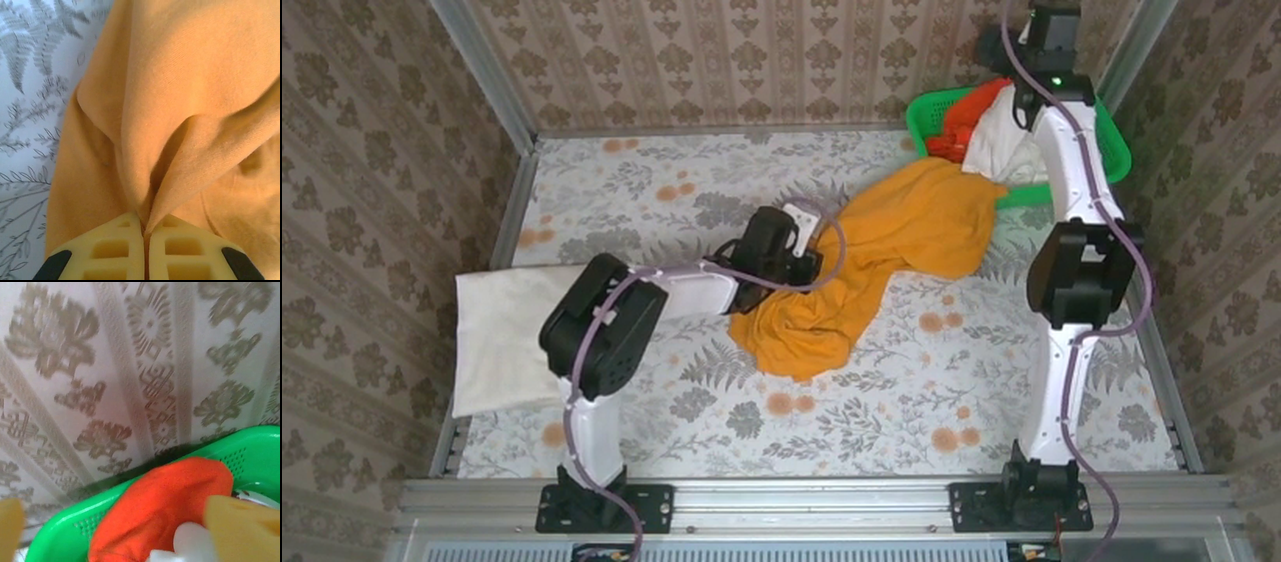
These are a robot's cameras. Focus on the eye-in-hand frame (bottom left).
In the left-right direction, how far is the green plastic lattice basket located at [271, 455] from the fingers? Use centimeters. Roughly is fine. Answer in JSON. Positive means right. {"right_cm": 21}
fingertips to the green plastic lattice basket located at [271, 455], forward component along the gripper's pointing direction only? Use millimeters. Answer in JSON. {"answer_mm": 180}
